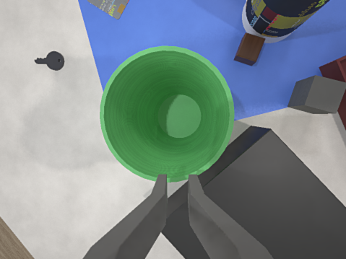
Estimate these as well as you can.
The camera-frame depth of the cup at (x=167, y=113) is 22.0 cm.
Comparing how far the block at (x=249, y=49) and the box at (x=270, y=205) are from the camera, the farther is the block.
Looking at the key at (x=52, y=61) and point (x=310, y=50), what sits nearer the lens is point (x=310, y=50).
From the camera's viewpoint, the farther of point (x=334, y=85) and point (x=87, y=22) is point (x=87, y=22).
